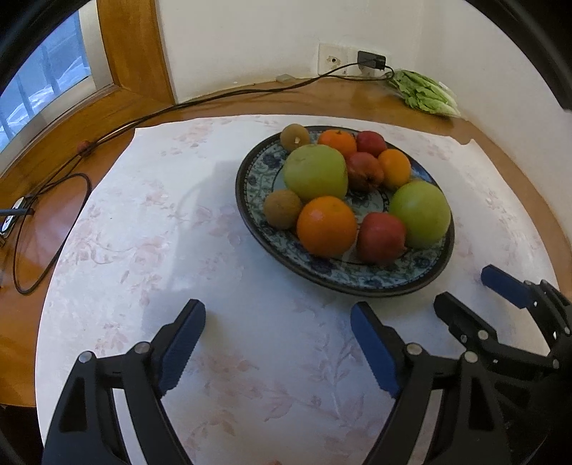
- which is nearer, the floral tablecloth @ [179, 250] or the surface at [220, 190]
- the floral tablecloth @ [179, 250]
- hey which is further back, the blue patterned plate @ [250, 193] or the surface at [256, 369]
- the blue patterned plate @ [250, 193]
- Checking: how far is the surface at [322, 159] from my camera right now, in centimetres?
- 12.6 cm
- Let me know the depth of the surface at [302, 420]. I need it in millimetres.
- 86 mm
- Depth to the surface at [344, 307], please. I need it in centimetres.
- 12.0 cm
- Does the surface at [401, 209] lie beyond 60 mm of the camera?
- yes
